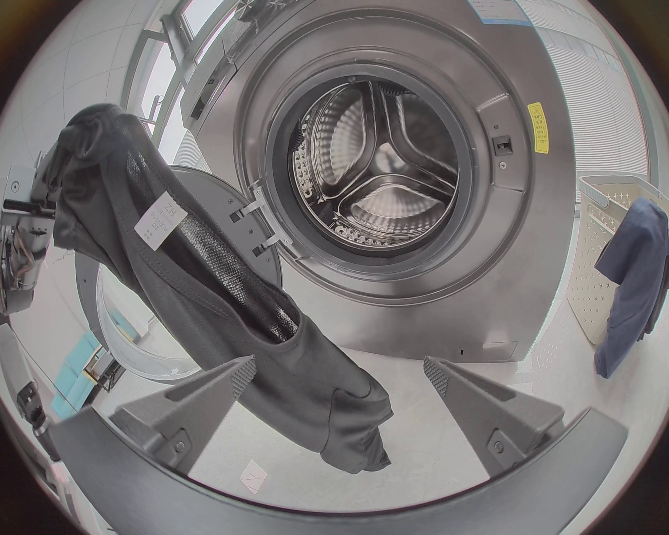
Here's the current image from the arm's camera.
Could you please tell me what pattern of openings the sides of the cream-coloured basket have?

Rows of small holes

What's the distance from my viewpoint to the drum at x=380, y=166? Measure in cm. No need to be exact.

45 cm.

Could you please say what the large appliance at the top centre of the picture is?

A front-loading washing machine

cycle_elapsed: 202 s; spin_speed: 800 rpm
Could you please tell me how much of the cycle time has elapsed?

202 s

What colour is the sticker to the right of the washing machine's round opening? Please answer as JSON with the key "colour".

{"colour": "yellow"}

